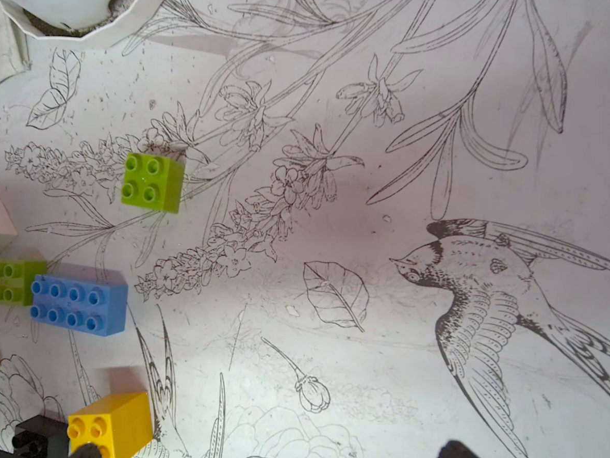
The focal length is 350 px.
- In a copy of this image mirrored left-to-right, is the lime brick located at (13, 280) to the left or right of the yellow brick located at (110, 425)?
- right
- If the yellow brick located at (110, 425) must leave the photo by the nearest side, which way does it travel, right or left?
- left
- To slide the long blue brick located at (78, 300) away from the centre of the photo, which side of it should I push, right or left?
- right
